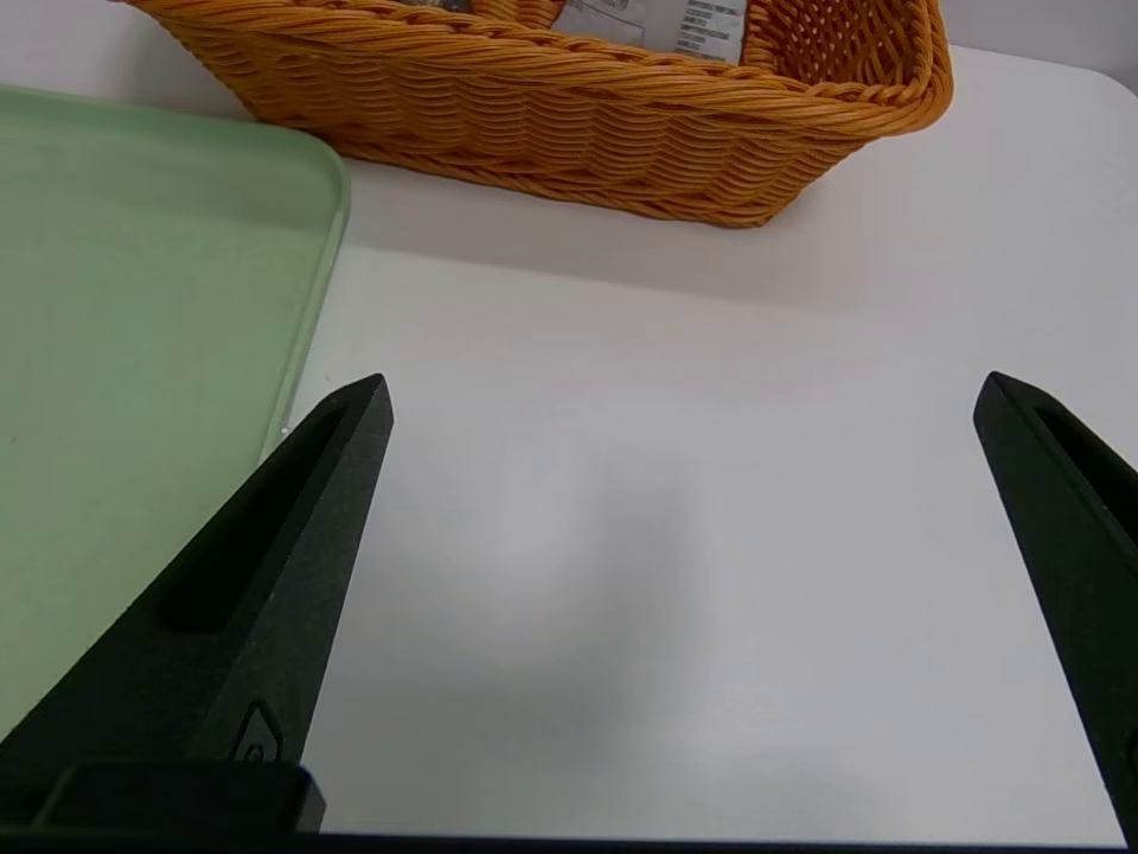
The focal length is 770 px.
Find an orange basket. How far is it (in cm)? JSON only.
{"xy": [560, 107], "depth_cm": 26.9}
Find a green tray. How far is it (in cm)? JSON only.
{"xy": [29, 357], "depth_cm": 25.2}
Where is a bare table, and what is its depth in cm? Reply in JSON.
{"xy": [679, 476], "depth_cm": 26.8}
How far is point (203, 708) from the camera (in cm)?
6.7
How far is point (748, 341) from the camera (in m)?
0.307
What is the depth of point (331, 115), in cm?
29.8
